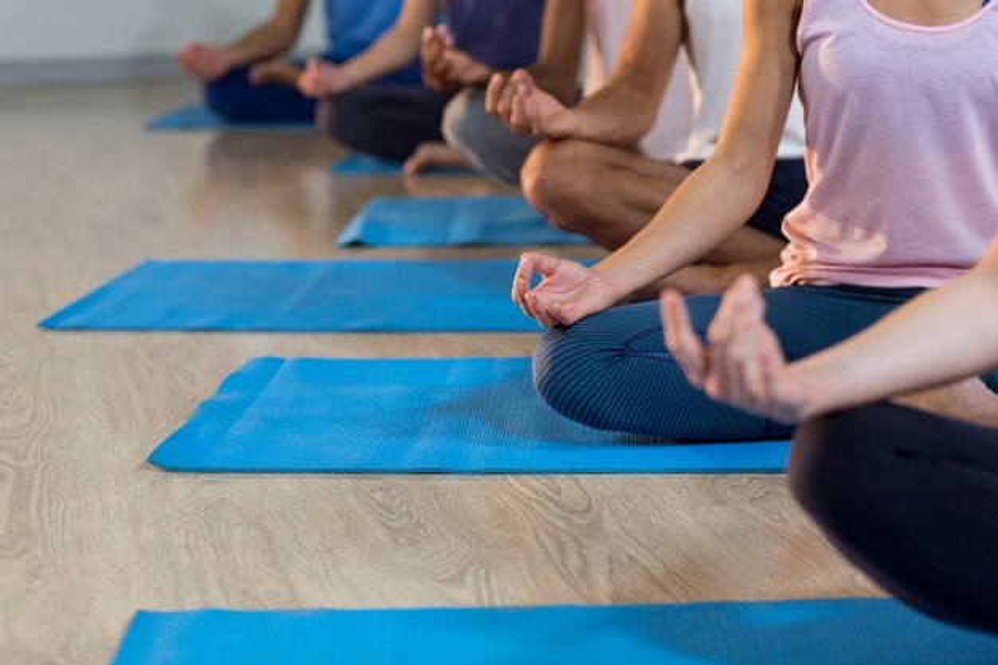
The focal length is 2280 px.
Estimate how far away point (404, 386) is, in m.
2.778
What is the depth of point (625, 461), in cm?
249.7
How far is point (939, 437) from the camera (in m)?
1.900
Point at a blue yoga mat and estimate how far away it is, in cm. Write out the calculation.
Position in the image: (418, 424)
Edge pixels: (193, 415), (786, 448)
Apparent size = √((786 - 193)² + (448 - 415)²) = 594 px
Real size ≈ 68.0 cm
Depth = focal length · real size / apparent size = 2280 · 68.0 / 594 = 261.0 cm
